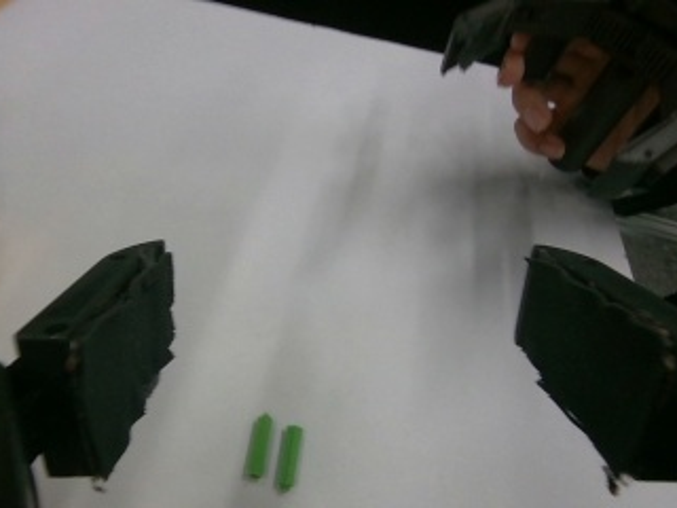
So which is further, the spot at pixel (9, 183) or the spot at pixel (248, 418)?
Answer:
the spot at pixel (9, 183)
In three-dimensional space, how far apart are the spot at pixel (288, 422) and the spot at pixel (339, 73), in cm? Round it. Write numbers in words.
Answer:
twenty-nine centimetres
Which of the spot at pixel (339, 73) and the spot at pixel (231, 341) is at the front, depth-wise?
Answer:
the spot at pixel (231, 341)
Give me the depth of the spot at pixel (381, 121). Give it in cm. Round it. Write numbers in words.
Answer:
thirty-five centimetres
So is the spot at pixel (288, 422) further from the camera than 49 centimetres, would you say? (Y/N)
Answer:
N
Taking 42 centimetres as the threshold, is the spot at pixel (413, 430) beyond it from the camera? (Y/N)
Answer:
N
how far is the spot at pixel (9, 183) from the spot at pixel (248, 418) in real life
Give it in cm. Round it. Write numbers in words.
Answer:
nineteen centimetres
